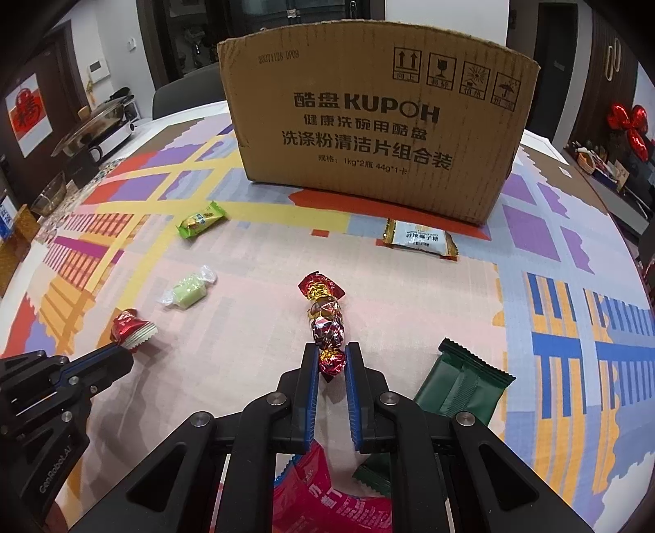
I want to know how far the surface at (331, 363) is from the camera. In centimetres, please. 11.4 centimetres.
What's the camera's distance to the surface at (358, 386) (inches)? The depth is 3.3 inches.
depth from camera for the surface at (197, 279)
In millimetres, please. Close to 166 millimetres.
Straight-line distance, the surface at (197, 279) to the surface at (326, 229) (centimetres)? Best guess: 10.7 centimetres.
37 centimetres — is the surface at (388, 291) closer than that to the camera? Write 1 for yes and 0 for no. 1
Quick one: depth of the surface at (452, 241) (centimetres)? Depth: 18.1 centimetres.
